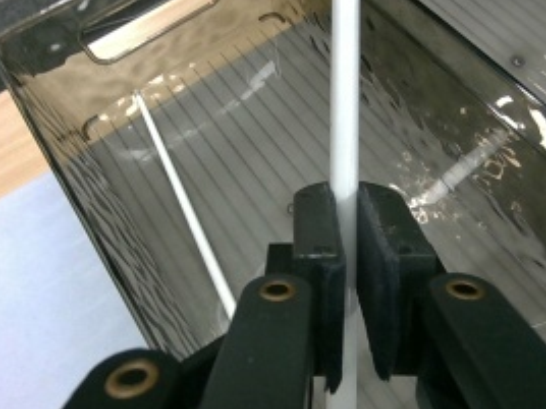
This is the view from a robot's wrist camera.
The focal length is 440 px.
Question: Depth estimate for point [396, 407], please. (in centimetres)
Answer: 19.6 cm.

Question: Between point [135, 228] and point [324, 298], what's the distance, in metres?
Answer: 0.188 m.

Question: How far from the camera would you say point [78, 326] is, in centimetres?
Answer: 23.3 cm.

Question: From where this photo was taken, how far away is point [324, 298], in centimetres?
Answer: 7.2 cm.

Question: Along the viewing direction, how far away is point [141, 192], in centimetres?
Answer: 25.5 cm.

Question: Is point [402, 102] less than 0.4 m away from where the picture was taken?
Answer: Yes.

